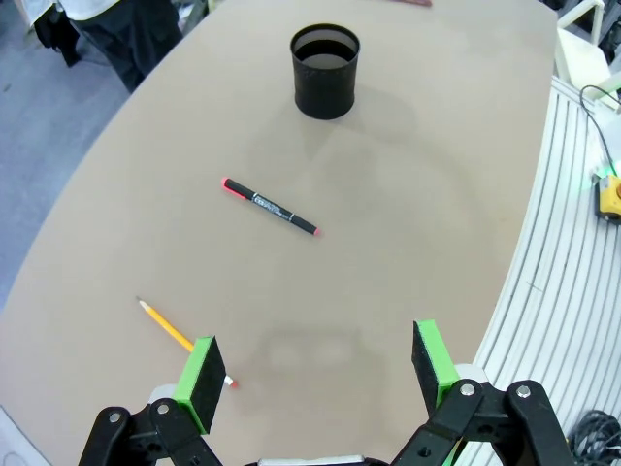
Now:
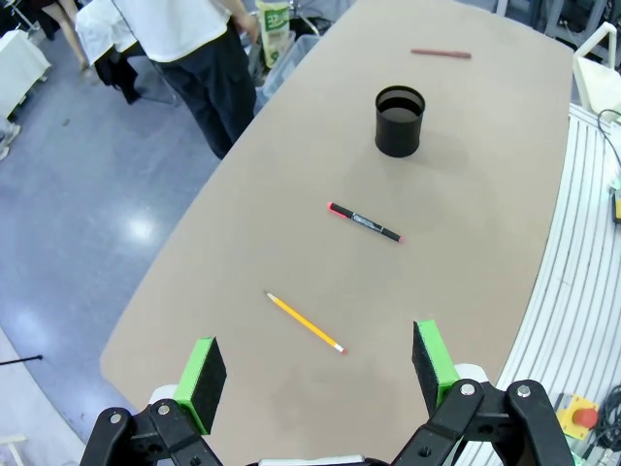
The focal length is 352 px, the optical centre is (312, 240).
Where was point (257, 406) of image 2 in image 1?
hidden
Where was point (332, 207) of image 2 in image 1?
[227, 184]
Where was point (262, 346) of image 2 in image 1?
[136, 366]
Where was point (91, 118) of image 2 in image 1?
[32, 84]
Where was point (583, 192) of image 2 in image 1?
[562, 177]
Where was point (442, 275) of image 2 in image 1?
[373, 283]
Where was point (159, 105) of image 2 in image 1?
[98, 67]
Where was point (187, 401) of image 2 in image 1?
on the gripper
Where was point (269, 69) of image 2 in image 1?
hidden
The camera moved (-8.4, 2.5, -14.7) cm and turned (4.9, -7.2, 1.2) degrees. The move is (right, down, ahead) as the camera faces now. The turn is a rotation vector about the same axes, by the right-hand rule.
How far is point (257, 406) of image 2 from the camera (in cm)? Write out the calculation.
In image 1: hidden, so can't triangulate
Depth by eye ~ 49.2 cm
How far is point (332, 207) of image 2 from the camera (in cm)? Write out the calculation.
In image 1: (227, 184)
Lens distortion: small
Without the rotation = (227, 184) rotated by (-4.9, 7.2, -1.2) degrees = (272, 217)
Shift in x = 272 - 332 = -60 px
Pixels from centre = 272 - 312 = -40 px
Depth = (focal length * move right - pixels from centre * move ahead) / shift = (352 * (-8.4) - (-40) * (-14.7)) / (-60) = (-2956.8 - 588) / (-60) = -3544.8 / (-60) = 59.1 cm
